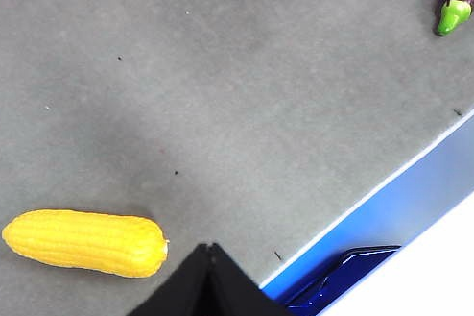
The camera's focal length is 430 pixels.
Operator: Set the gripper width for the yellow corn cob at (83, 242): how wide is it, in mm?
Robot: ~44 millimetres
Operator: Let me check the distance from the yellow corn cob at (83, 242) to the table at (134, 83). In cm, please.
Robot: ~17.1 centimetres
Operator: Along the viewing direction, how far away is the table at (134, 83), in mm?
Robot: ~428 millimetres
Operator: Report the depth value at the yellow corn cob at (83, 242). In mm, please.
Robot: ~334 millimetres
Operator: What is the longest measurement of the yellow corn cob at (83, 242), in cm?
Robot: ~13.4 centimetres
